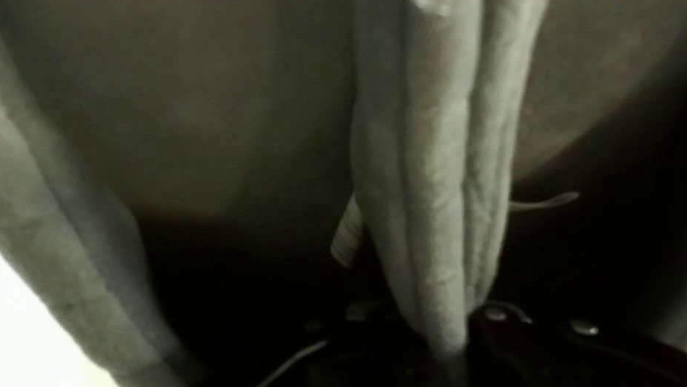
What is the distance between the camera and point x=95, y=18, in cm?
9.8 cm
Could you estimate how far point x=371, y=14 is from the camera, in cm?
9.5 cm
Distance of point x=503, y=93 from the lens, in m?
0.101 m
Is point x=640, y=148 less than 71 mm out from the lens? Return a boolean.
False
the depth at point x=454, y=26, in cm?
9.1 cm
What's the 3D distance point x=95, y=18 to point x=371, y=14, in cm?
5.0 cm
